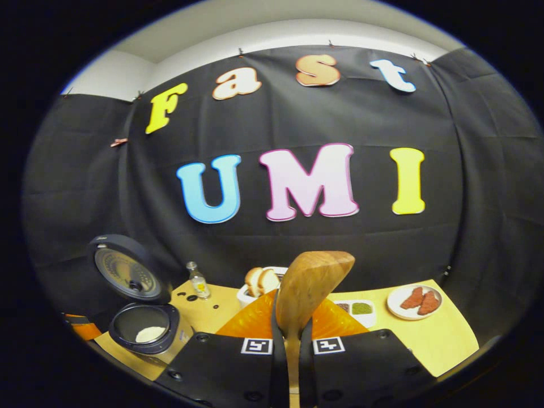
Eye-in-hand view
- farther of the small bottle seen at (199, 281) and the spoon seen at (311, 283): the small bottle
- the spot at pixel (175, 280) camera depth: 83.1 cm
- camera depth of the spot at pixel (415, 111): 55.2 cm
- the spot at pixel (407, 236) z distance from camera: 61.3 cm
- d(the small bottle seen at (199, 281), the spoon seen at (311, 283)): 68.5 cm
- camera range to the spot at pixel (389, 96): 56.8 cm
